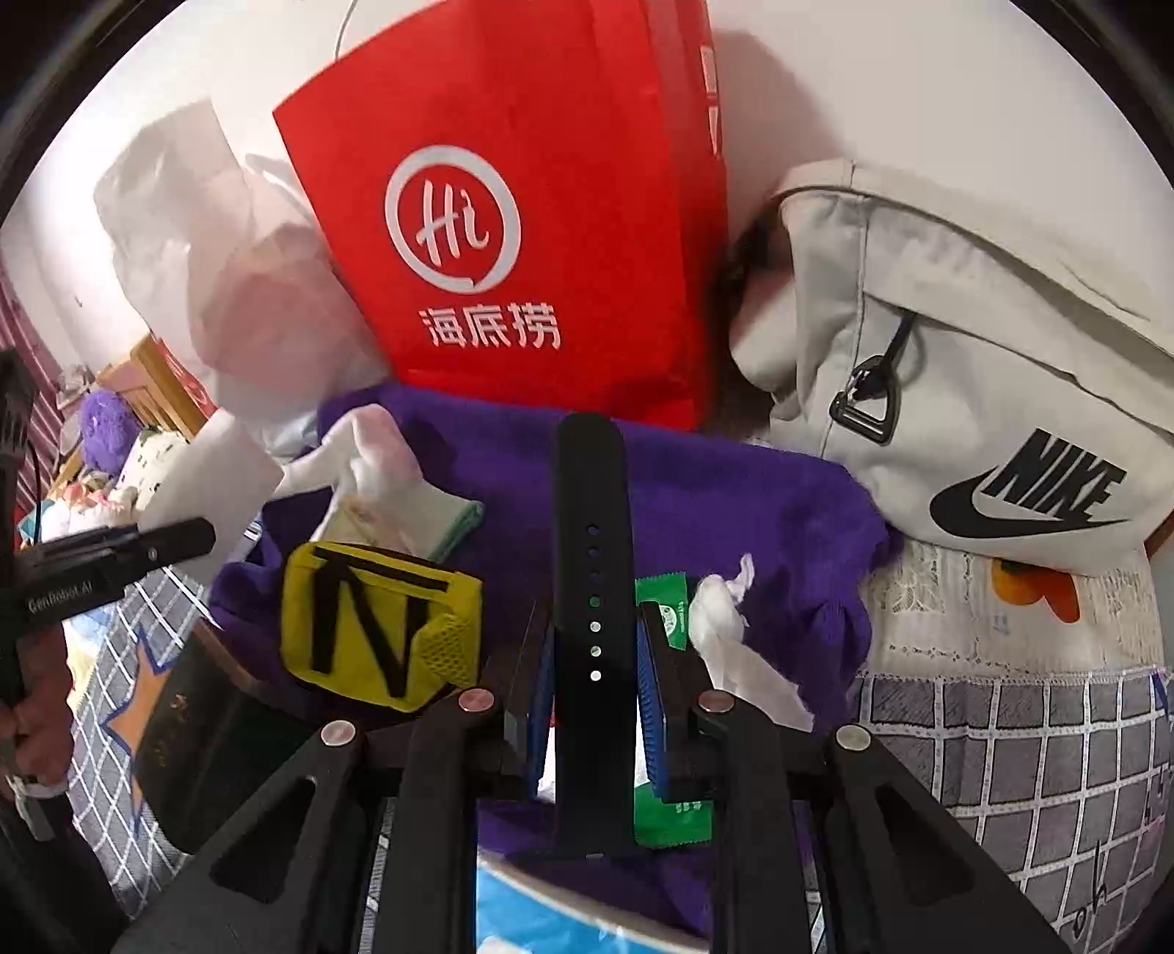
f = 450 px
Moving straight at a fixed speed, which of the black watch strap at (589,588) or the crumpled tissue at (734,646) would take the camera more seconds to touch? The crumpled tissue
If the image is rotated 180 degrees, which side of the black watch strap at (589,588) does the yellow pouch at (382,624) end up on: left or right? Right
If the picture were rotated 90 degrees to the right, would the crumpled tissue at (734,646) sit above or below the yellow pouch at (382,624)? Below
